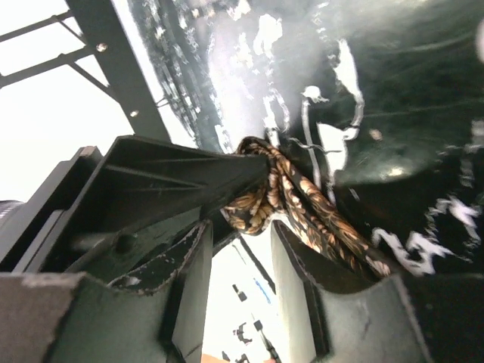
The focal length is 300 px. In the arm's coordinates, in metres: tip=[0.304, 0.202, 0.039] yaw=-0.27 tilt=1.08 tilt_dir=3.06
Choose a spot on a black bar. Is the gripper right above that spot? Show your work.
Black bar: pixel (96, 17)
Where the gripper would land: (285, 200)
Error right in the picture ≈ -0.343 m
Error up in the picture ≈ -0.060 m (as if seen from straight overhead; perspective puts the point's pixel above the landing spot)
Picture right, in the arm's axes = (cos(yaw), sin(yaw)) = (cos(-0.27), sin(-0.27)) = (0.964, -0.267)
Picture up, in the arm's axes = (-sin(yaw), cos(yaw)) = (0.267, 0.964)
Move = error right · picture right + error up · picture up = -0.343 · (0.964, -0.267) + (-0.060) · (0.267, 0.964) = (-0.347, 0.034) m
Target = tip + move = (0.304, 0.202) + (-0.347, 0.034) = (-0.043, 0.236) m
Length of the move = √((-0.347)² + 0.034²) = 0.349 m
Lined up (within 0.02 m)? 0.349 ≥ 0.02, so no
